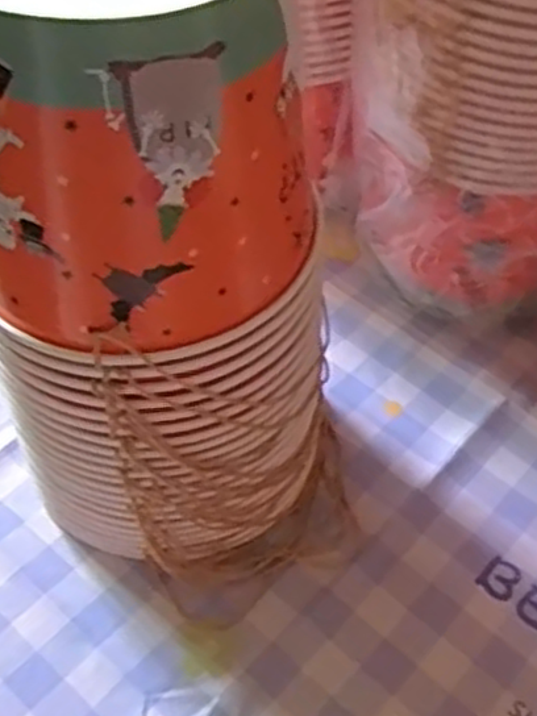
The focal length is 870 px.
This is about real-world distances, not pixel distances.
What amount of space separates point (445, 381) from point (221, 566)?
191 millimetres

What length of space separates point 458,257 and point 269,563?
8.62 inches

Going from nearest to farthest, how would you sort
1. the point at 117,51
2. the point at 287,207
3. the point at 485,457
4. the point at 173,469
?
the point at 117,51, the point at 287,207, the point at 173,469, the point at 485,457

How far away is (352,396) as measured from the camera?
0.560 meters

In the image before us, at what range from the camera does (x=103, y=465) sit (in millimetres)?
416

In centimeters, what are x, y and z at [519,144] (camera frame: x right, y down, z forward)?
(13.5, -11.5, 45.8)

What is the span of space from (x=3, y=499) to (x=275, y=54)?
31.7cm

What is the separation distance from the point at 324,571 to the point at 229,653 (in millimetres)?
67

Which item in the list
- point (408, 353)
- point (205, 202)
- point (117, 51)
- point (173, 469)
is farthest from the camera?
point (408, 353)

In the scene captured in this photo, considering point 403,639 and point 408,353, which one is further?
point 408,353

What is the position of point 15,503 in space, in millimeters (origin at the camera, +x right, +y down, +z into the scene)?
(-141, 82, 511)

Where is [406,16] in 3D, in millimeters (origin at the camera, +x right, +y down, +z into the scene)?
(70, -172, 434)

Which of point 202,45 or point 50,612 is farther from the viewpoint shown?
point 50,612

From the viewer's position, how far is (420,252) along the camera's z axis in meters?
0.542

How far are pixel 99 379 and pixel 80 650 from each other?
0.174 meters

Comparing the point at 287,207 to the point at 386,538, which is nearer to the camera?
the point at 287,207

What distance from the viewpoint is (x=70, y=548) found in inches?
19.44

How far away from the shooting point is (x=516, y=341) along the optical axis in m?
0.590

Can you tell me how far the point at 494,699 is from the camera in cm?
43.8

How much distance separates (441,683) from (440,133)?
0.956 feet

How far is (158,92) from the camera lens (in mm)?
281

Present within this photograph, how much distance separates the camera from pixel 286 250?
0.366m

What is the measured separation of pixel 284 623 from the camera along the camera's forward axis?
1.528 ft
